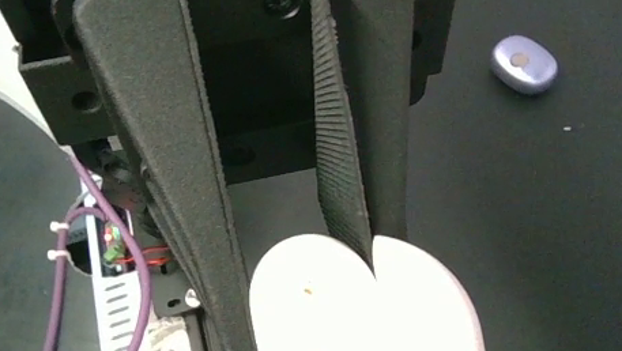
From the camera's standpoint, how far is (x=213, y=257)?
10.6 cm

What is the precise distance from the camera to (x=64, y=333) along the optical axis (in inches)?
18.75

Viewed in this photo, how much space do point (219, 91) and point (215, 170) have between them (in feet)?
0.122

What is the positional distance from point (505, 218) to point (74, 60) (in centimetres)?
42.6

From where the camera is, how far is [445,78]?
572 mm

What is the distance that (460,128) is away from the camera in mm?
540

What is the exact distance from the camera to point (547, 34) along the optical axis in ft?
1.924

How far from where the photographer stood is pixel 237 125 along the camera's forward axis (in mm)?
145

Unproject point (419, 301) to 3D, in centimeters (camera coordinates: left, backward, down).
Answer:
(-1.9, -10.1, 2.2)

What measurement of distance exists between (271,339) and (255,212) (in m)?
0.414

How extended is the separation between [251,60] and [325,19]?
2.7 centimetres

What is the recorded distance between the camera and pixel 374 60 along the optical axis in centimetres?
11.4

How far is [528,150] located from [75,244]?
1.342 feet

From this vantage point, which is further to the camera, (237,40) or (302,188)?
(302,188)

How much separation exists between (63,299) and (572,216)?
43.0 cm

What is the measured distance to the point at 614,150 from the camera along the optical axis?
1.675 feet

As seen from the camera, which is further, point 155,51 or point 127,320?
point 127,320

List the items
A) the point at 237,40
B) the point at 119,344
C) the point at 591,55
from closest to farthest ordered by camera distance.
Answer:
the point at 237,40 → the point at 119,344 → the point at 591,55

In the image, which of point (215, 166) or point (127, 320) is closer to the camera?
point (215, 166)

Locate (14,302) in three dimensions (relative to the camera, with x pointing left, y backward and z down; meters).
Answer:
(0.253, -0.496, 0.109)

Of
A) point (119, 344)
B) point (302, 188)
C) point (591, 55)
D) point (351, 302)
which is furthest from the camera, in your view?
point (591, 55)

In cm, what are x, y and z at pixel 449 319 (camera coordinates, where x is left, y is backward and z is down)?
(-2.4, -9.9, 2.5)

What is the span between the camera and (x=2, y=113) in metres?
0.608
